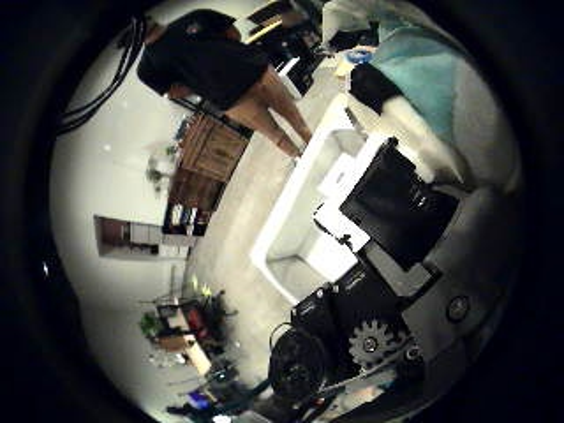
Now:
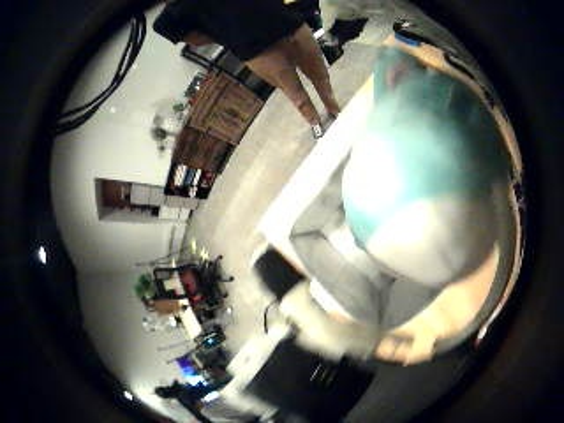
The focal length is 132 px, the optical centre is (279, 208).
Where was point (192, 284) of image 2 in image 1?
[197, 320]
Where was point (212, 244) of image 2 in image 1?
[213, 279]
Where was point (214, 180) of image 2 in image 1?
[209, 217]
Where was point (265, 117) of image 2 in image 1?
[250, 154]
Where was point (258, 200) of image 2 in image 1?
[252, 232]
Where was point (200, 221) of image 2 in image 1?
[199, 258]
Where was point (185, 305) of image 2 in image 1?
[192, 341]
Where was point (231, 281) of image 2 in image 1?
[236, 314]
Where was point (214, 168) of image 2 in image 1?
[208, 206]
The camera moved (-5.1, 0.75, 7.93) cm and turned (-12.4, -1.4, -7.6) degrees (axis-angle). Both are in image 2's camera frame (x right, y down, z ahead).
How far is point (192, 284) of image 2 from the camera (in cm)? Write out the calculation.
Match in image 1: (197, 320)
Lens distortion: too large to triangulate
Depth by eye ≈ 158.9 cm
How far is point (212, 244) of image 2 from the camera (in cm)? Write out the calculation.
Match in image 1: (213, 279)
Lens distortion: too large to triangulate
Depth by eye ≈ 212.1 cm
